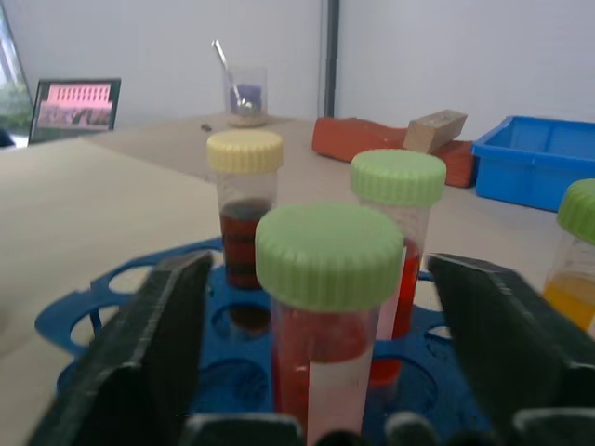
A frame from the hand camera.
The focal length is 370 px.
Which is at a greater distance from the camera, the spot at pixel (234, 272) or the green-capped red tube @ (327, 308)?
Looks like the spot at pixel (234, 272).
Please estimate how far the green-capped red tube @ (327, 308) lies from the spot at pixel (339, 363). [inches]
Straight line: 0.8 inches.
What's the depth of the spot at pixel (99, 109) in this frame in inches?
About 39.1 inches from the camera.
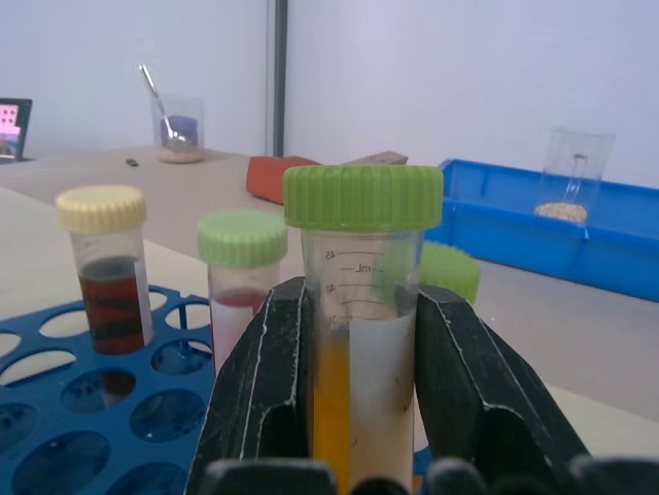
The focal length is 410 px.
Which is at a greater distance from the camera, the green screw cap @ (362, 199) or the spot at pixel (56, 442)?
Looks like the spot at pixel (56, 442).
Please estimate how far the green screw cap @ (362, 199) lies from the spot at pixel (110, 309). [inches]
Straight line: 6.2 inches.
What's the depth of the spot at pixel (424, 169) in this frame in inches?
About 3.0 inches from the camera.
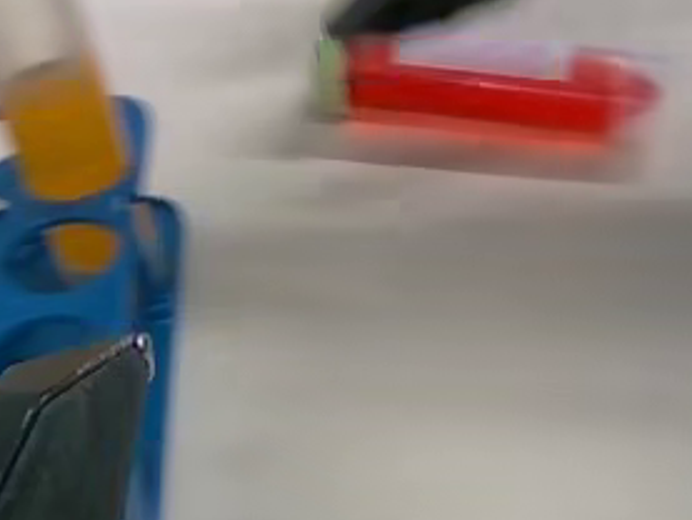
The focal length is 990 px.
Which is at a greater distance from the camera, the red tube @ (485, 91) or the spot at pixel (203, 478)?
Looks like the red tube @ (485, 91).
Please estimate how far the red tube @ (485, 91) lies from the spot at pixel (203, 478). [inches]
Straight line: 6.2 inches.
What's the depth of the spot at pixel (368, 413) in this frame in inches?
About 9.8 inches from the camera.
